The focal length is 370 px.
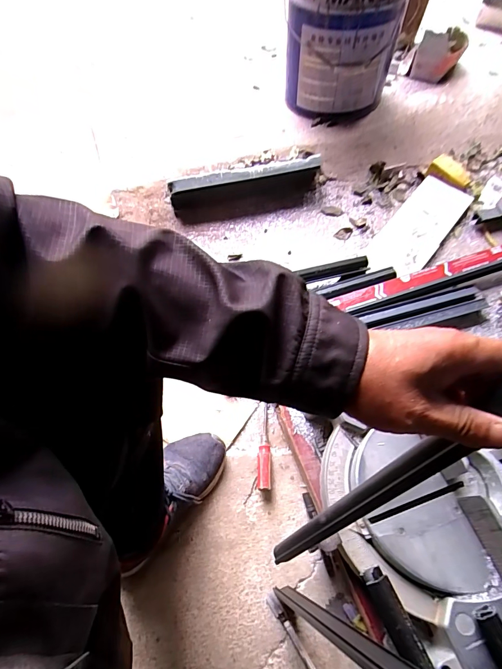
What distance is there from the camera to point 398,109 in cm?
106.3

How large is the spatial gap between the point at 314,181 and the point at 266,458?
71.3cm

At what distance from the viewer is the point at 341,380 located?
9.65 inches

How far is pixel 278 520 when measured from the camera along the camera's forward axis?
2.084 ft

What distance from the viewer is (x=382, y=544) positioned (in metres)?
0.535

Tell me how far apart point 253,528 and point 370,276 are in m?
0.583

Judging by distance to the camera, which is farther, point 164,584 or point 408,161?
point 408,161

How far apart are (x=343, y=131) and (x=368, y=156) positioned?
9.3cm

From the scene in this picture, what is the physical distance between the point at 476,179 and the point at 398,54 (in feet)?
1.545

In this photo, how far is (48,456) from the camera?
220 millimetres

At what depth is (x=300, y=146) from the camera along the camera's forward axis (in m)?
1.007

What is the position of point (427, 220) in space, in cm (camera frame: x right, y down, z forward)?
(42.5, -26.6, 96.3)

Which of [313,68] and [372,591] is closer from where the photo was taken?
[372,591]

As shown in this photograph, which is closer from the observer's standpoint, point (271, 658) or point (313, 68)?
point (271, 658)

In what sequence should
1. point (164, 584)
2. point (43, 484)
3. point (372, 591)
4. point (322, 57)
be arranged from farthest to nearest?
point (322, 57), point (164, 584), point (372, 591), point (43, 484)

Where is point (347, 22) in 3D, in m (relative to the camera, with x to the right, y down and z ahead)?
(0.203, -0.664, 0.891)

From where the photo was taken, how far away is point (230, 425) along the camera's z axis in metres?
0.715

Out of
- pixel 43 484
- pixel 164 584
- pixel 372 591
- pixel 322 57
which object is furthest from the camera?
pixel 322 57

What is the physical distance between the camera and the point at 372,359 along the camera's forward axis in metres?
0.249

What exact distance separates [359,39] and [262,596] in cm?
116.8

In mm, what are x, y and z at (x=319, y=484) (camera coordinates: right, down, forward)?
(119, 271, 636)

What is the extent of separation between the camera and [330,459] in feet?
2.001

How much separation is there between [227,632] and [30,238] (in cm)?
64.7
